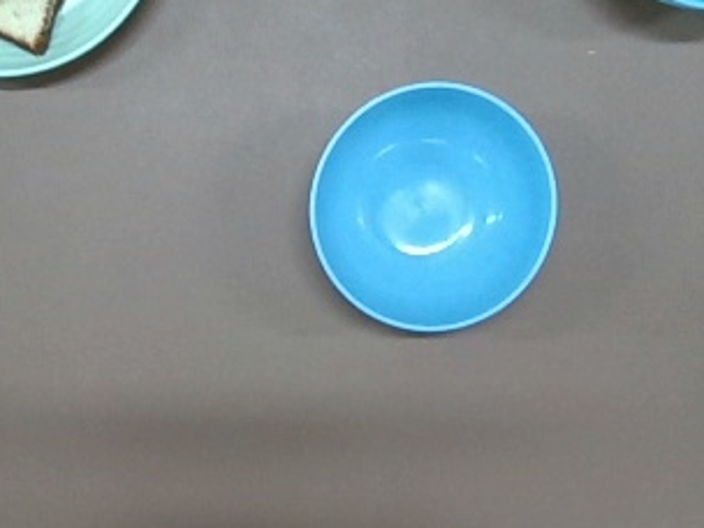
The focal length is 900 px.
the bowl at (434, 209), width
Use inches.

Approx. 5.3 inches

